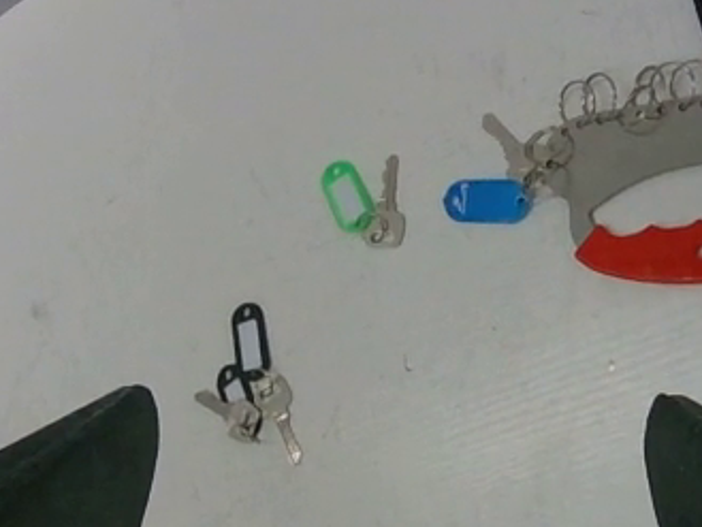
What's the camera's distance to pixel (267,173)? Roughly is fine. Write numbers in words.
fifty-three centimetres
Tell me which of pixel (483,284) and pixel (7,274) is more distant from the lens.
pixel (7,274)
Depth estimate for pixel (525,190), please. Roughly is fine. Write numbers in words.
forty-three centimetres
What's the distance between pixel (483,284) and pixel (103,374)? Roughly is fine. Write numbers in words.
twenty-nine centimetres
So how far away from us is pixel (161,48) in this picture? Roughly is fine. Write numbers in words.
sixty centimetres
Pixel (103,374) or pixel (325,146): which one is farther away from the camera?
pixel (103,374)
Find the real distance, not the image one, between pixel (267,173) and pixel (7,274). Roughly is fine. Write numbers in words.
twenty-five centimetres
